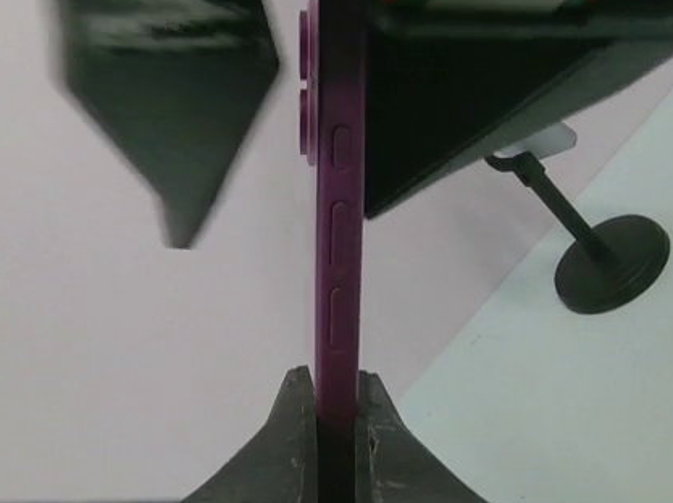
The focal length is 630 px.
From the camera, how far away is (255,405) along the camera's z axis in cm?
67.3

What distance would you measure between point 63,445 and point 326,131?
24.74 inches

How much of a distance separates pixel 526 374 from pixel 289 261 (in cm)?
26.0

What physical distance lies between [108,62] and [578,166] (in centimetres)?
72.2

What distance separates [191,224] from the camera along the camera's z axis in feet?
0.41

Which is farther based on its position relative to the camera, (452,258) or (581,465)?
(452,258)

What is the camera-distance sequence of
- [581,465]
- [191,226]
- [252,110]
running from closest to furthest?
[252,110], [191,226], [581,465]

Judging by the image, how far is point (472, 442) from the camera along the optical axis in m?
0.58

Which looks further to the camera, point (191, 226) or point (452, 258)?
point (452, 258)

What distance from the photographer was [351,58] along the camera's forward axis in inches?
4.19

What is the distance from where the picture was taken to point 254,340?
659 millimetres

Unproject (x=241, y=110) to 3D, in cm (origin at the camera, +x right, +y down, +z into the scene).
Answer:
(-1.3, -1.9, 8.6)

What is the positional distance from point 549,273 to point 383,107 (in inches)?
22.28

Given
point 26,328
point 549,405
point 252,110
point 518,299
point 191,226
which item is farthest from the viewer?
point 518,299

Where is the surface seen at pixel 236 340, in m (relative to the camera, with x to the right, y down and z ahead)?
(-0.104, 0.093, 0.655)

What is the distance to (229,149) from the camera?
0.10 metres

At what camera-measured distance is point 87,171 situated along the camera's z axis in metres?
0.59

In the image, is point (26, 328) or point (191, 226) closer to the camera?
point (191, 226)

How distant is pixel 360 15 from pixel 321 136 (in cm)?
2.1

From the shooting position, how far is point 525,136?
4.83 inches

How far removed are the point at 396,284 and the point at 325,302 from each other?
58.0 centimetres

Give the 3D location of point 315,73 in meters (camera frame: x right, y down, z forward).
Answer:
(-0.003, -0.030, 0.108)

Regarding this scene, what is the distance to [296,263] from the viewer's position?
65.4 cm
